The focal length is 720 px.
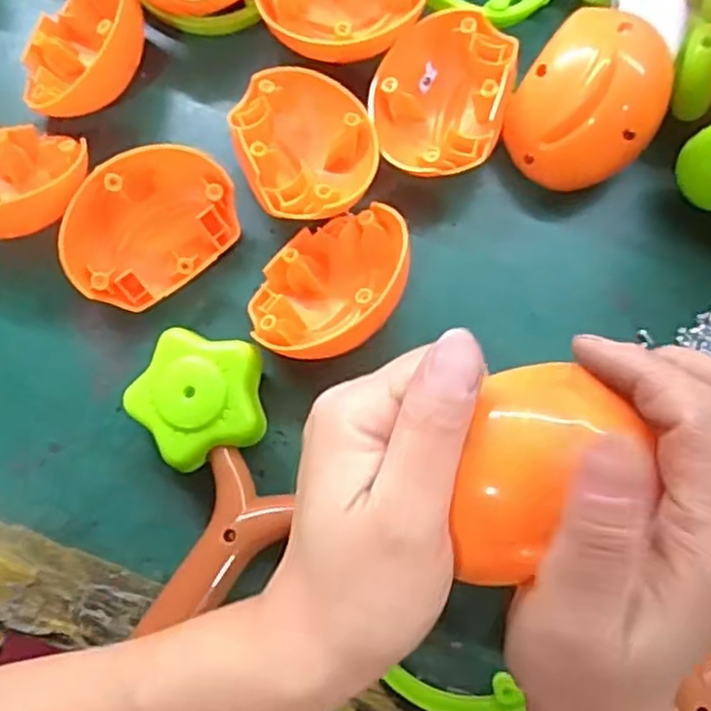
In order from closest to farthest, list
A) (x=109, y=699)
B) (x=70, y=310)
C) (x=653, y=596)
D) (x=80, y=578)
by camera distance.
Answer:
(x=653, y=596) < (x=109, y=699) < (x=80, y=578) < (x=70, y=310)

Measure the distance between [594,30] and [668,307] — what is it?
14.6cm

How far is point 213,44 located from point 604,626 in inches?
15.35

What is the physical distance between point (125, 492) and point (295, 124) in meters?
0.22

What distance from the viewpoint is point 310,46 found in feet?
1.31

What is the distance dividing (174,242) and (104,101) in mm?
88

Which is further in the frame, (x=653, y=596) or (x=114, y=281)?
(x=114, y=281)

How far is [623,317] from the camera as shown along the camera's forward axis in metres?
0.39

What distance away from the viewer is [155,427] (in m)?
0.34

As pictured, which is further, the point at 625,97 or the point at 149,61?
the point at 149,61

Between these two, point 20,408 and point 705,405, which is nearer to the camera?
point 705,405

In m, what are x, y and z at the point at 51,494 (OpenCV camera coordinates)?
(-0.159, 0.072, 0.369)

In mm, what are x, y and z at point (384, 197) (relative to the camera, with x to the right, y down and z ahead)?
(16, -89, 402)

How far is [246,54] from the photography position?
0.44 metres

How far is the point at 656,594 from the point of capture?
7.38 inches

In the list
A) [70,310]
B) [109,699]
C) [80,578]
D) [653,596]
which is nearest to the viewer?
[653,596]

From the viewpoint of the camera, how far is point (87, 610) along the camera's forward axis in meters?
0.35

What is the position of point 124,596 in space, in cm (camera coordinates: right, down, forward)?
(-11.7, 12.1, 35.9)

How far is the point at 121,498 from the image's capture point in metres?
0.36

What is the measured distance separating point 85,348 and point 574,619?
0.29m

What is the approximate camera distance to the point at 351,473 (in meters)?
0.20

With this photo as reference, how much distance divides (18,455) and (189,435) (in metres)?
0.11

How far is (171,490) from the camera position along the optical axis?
1.200ft
